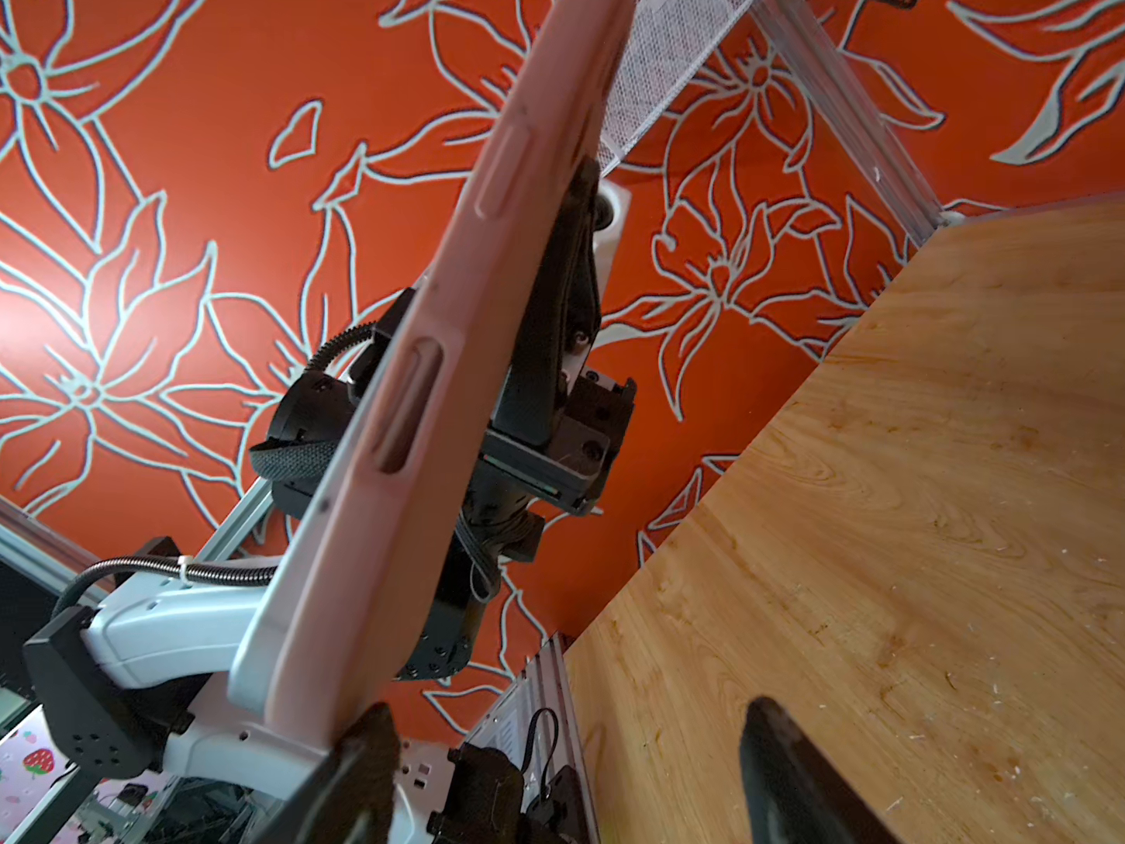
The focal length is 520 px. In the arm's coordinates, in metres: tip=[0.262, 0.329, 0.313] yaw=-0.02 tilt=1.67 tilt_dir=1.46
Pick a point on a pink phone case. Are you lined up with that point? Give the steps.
Pink phone case: at (408, 382)
Spot straight below the gripper: (566, 725)
Offset right in the image ~ 0.024 m (measured parallel to the ground, though from here the point appears left of the landing spot)
Offset up in the image ~ 0.007 m
Image right, in the arm's axes = (cos(yaw), sin(yaw)) = (cos(-0.02), sin(-0.02)) = (1.000, -0.020)
Image up, in the arm's axes = (-sin(yaw), cos(yaw)) = (0.020, 1.000)
Move = offset right * image right + offset up * image up = 0.024 * (1.000, -0.020) + 0.007 * (0.020, 1.000) = (0.024, 0.007) m
New position = tip + move = (0.262, 0.329) + (0.024, 0.007) = (0.286, 0.336) m
Distance to move = sqrt(0.024**2 + 0.007**2) = 0.025 m
Lined up (within 0.02 m)? 0.025 >= 0.02, so no
